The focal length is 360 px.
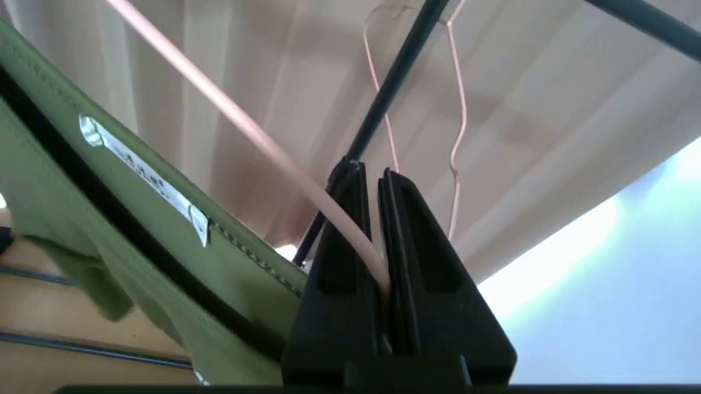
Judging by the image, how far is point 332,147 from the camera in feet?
2.570

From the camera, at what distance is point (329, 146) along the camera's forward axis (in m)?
0.780

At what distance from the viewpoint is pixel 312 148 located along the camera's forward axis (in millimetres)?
787

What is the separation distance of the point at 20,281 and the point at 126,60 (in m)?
0.663

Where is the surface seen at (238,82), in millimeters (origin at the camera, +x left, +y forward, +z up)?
(205, 661, 217)

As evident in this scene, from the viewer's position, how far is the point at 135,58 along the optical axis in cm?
62.8

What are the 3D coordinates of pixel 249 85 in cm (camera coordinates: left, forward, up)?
(18.6, 66.7, 21.3)

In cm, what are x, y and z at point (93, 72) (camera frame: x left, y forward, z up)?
(47.6, 65.3, 23.6)

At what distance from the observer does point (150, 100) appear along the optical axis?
0.697 meters

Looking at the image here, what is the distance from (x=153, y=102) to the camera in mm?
699

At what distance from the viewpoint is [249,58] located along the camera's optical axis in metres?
0.621

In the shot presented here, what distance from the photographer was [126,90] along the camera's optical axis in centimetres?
67.9

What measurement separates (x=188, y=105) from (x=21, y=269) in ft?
2.128

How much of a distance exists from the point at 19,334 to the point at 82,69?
648mm

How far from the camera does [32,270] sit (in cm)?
89.1
